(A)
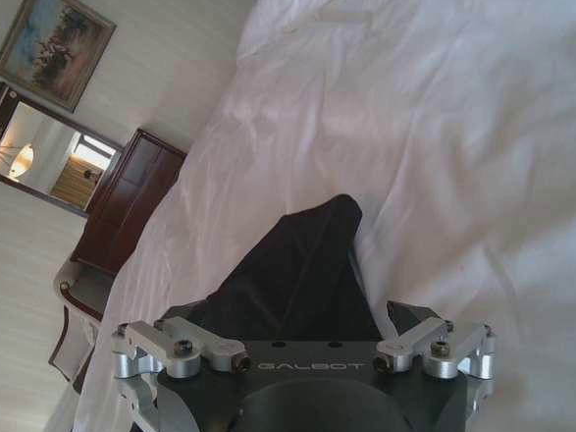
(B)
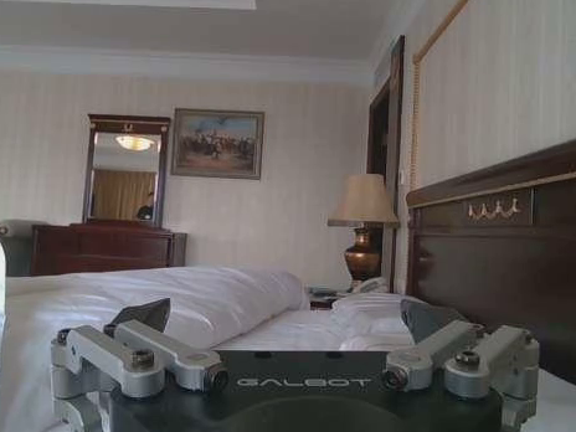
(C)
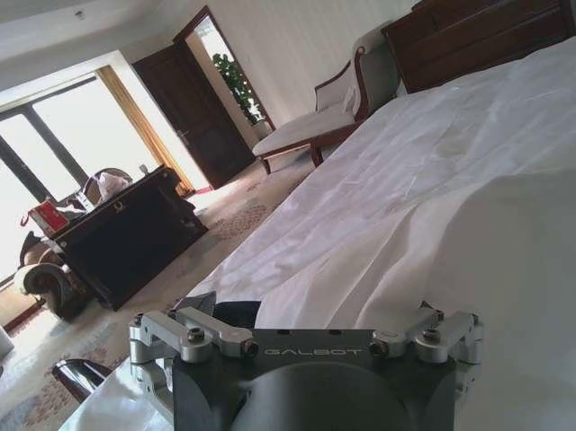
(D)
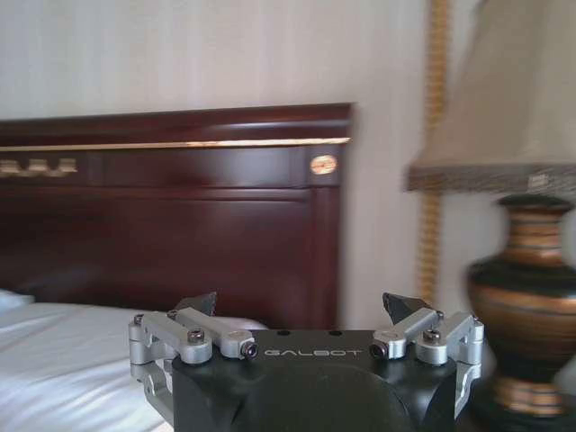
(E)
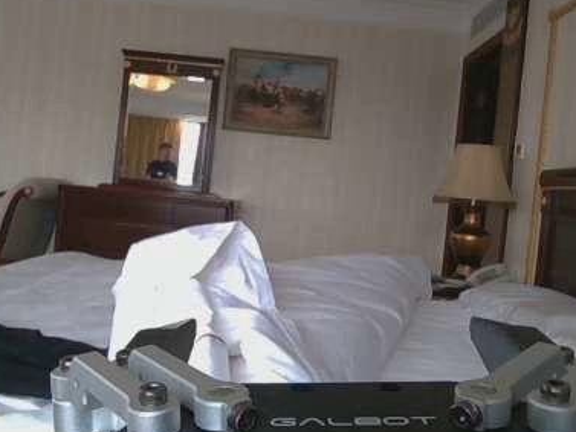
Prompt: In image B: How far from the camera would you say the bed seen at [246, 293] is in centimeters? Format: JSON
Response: {"value_cm": 170.7}

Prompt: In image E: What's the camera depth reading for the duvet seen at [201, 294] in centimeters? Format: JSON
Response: {"value_cm": 96.8}

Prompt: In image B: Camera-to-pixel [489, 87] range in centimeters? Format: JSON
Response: {"value_cm": 172.4}

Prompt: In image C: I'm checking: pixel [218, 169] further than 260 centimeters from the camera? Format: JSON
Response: {"value": true}

